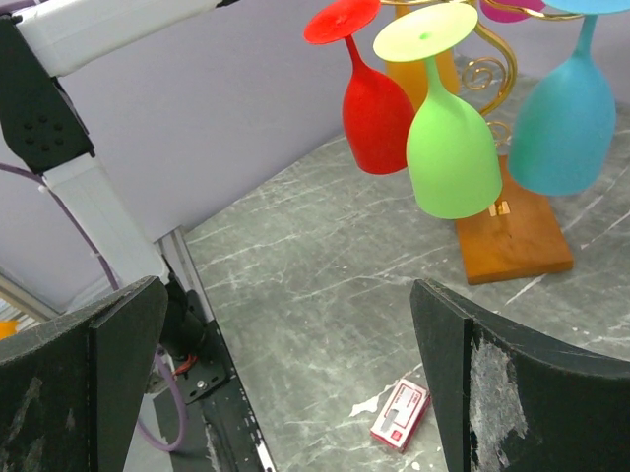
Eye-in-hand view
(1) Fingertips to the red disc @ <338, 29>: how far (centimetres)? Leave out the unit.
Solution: 30.6
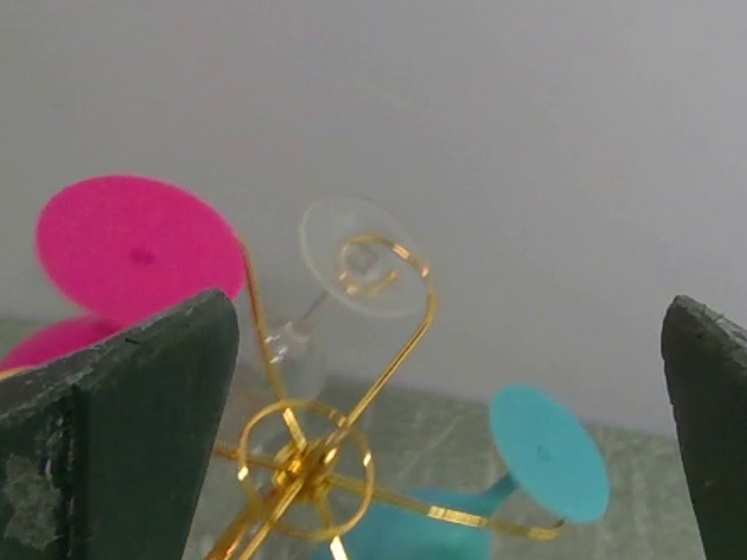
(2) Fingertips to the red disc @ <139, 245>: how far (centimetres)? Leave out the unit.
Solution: 17.7
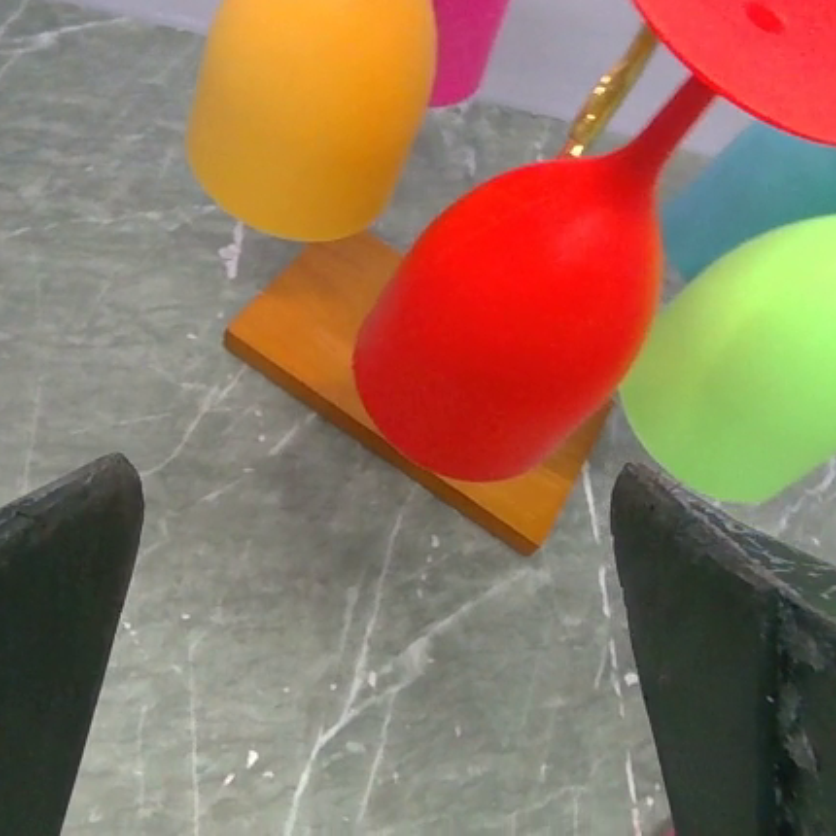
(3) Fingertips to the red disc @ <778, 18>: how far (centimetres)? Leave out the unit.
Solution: 12.1
